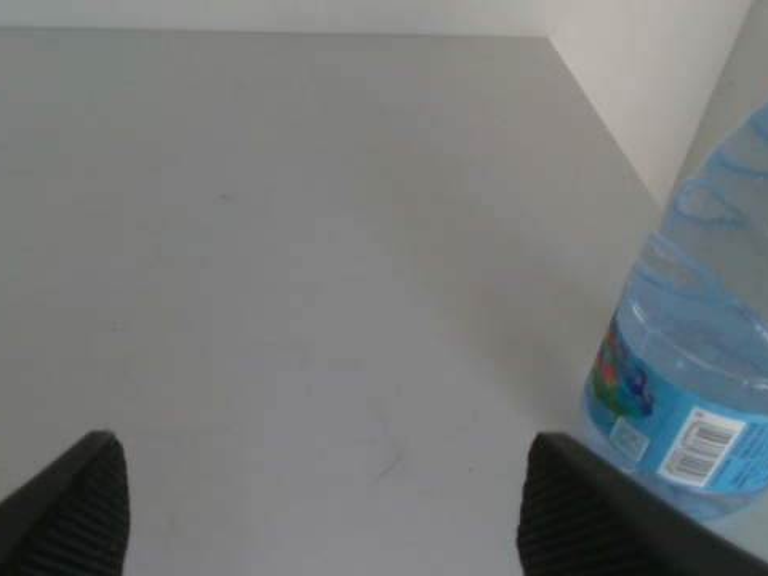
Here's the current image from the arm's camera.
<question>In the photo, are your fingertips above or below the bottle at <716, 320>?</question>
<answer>The fingertips appear below the bottle at <716, 320> in the photo.</answer>
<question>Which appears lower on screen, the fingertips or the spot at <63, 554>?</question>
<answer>The spot at <63, 554> is lower in the shot.</answer>
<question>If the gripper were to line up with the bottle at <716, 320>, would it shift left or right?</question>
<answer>From what I can see, right.</answer>
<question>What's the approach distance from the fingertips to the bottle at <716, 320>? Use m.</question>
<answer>0.080 m in the pointing direction.</answer>
